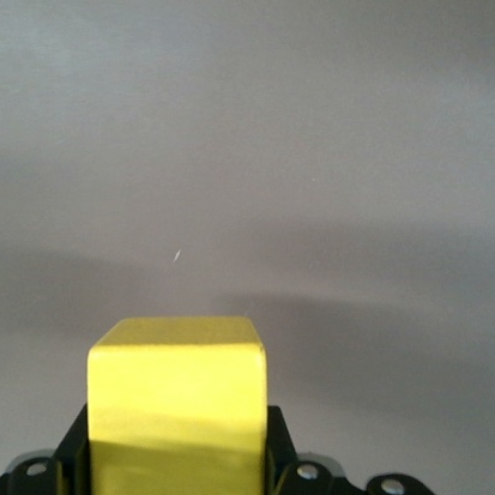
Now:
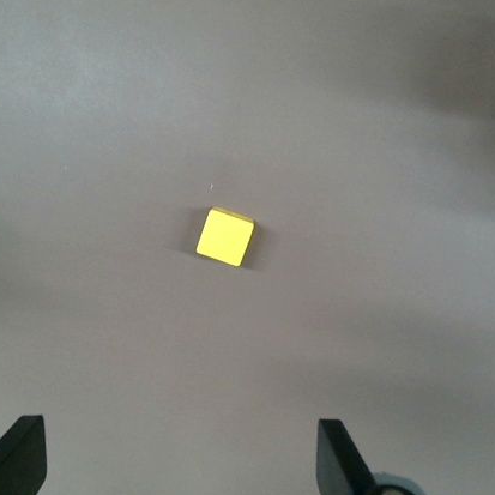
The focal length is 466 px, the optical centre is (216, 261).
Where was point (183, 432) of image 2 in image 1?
out of view
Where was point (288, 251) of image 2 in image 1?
[322, 367]
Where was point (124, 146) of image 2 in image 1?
[3, 189]
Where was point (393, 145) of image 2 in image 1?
out of view
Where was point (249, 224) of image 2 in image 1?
[251, 350]
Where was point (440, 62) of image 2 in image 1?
out of view
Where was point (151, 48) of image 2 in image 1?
out of view
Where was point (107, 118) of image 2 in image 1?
out of view
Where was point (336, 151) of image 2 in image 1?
[414, 185]
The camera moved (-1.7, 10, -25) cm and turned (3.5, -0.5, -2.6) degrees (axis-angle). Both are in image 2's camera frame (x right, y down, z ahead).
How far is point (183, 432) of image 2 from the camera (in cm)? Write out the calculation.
Same point in image 1: out of view, so can't triangulate
Depth by eye ≈ 59.1 cm
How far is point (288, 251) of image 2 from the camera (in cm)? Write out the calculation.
Same point in image 1: (322, 367)
Lens distortion: small
Without the rotation = (322, 367) rotated by (-3.5, 0.5, 2.6) degrees = (322, 403)
Shift in y = 403 - 251 = 152 px
Pixels from centre = 403 - 261 = 142 px
Depth = (focal length * move down - pixels from centre * move ahead) / shift = (466 * 10 - 142 * (-25)) / 152 = (4660 - (-3550)) / 152 = 8210 / 152 = 54.0 cm
